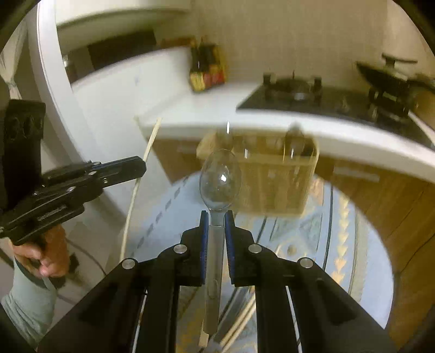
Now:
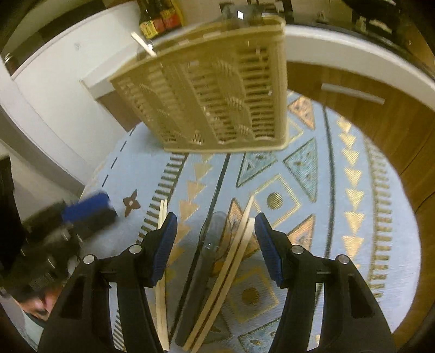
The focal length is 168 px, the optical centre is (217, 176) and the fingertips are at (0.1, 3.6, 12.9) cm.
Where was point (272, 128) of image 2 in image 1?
[297, 205]
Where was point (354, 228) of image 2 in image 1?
[339, 268]
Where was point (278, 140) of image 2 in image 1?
[299, 212]
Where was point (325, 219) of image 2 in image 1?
[320, 262]
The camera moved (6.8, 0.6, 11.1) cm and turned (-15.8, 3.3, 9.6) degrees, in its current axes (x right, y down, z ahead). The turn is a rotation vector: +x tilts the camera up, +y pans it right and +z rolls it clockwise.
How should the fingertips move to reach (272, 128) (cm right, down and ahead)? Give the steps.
In image 1: (297, 205)
Lens distortion: too large to triangulate
Depth ≈ 16.9 cm
Right of the camera ≈ 5.9 cm
Down from the camera ≈ -5.2 cm
Offset = (right, down, depth) - fingertips = (5.9, -5.2, 16.9) - (0.1, 3.6, 12.9) = (5.8, -8.8, 4.0) cm
Would closing now pinch that exact spot? no
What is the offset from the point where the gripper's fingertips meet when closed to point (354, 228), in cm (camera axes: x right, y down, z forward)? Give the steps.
In image 1: (339, 268)
Lens distortion: too large to triangulate
Depth ≈ 12.5 cm
Right of the camera ≈ 14.4 cm
Down from the camera ≈ 5.4 cm
Offset = (right, down, depth) - fingertips = (14.4, 5.4, 12.5) - (0.1, 3.6, 12.9) = (14.3, 1.8, -0.4) cm
Would closing now pinch that exact spot? no
